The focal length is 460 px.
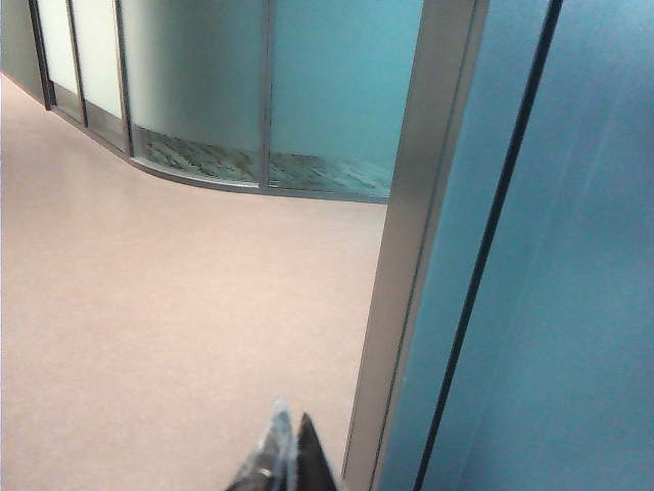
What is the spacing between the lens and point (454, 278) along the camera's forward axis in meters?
0.221

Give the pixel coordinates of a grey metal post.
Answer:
(409, 257)

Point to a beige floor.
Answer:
(154, 308)

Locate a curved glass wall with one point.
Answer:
(205, 92)

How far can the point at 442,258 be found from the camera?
21.6 centimetres
